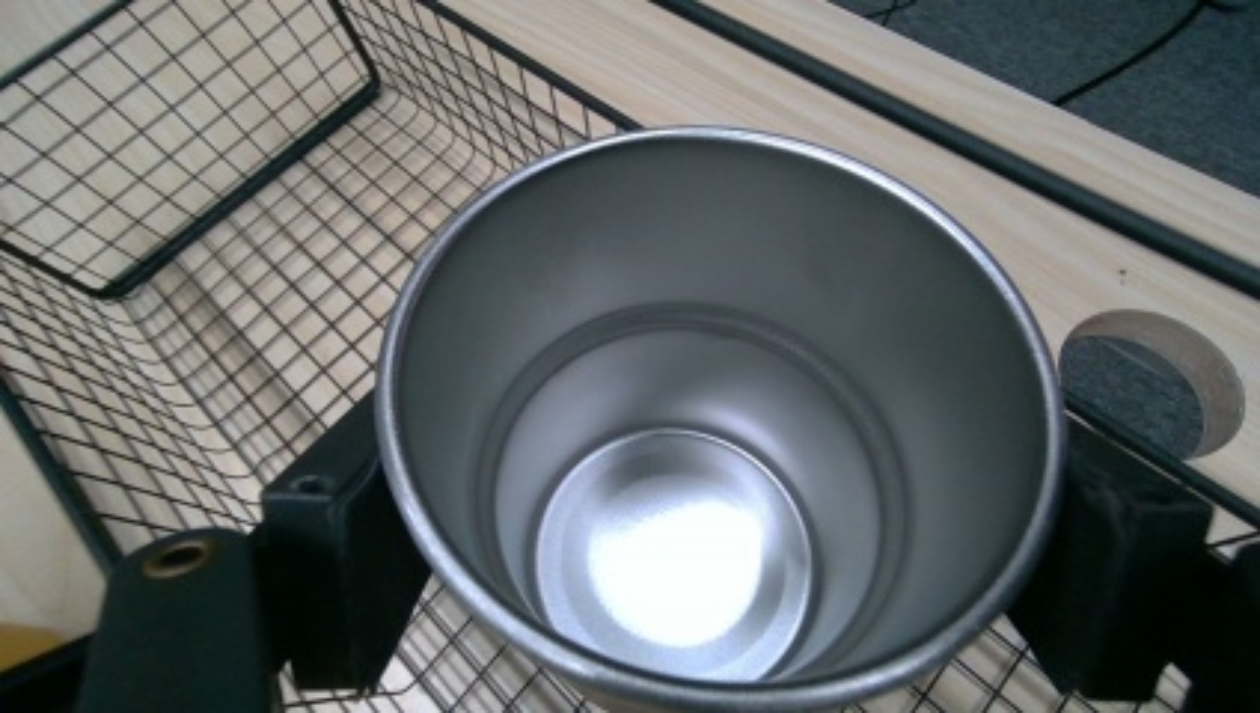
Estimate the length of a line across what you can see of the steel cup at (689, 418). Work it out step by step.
Physical size ≈ 7.3 cm
Edges: (378, 418), (1059, 418)
Size in the image = 1059 - 378 = 681 px
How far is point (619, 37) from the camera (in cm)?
28.5
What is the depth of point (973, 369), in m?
0.081
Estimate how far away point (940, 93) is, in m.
0.252
